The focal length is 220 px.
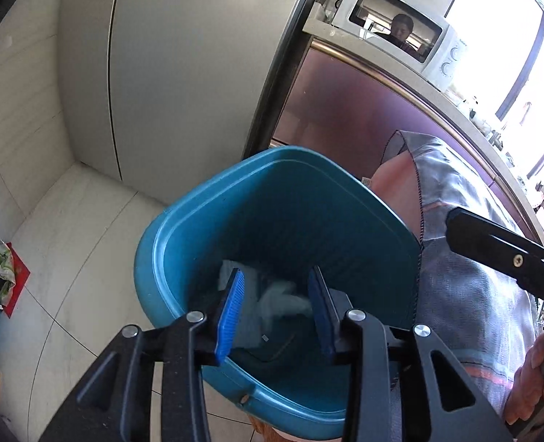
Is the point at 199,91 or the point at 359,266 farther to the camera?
the point at 199,91

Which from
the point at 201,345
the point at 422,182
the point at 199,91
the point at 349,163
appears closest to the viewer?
the point at 201,345

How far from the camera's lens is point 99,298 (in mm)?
586

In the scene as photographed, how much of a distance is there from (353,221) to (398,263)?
0.064 metres

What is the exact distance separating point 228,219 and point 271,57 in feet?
1.253

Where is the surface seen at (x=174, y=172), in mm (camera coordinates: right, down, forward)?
(-332, -164, 704)

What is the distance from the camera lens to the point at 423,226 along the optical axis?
0.179 meters

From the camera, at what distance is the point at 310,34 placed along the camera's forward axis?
1.251 feet

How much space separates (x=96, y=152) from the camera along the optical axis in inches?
28.58

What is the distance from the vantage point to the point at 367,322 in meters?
0.069

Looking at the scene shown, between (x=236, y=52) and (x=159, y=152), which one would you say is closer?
(x=236, y=52)

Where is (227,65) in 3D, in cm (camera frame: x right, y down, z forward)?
(-10.1, -34.7, 40.8)

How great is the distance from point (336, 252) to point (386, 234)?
6.5 cm

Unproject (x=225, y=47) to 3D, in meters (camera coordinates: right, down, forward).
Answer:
(-0.105, -0.378, 0.374)

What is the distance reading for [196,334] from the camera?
7.0cm

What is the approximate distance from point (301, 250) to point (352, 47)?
1.551 feet

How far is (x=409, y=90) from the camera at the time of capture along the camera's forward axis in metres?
0.410

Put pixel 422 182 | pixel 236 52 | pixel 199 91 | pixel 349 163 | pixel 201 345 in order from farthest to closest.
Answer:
pixel 349 163 → pixel 199 91 → pixel 236 52 → pixel 422 182 → pixel 201 345

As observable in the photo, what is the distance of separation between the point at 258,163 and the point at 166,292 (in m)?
0.127

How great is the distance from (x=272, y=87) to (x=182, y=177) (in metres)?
0.416

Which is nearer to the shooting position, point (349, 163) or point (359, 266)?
point (359, 266)

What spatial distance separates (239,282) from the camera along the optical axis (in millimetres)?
110

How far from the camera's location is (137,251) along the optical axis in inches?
4.22
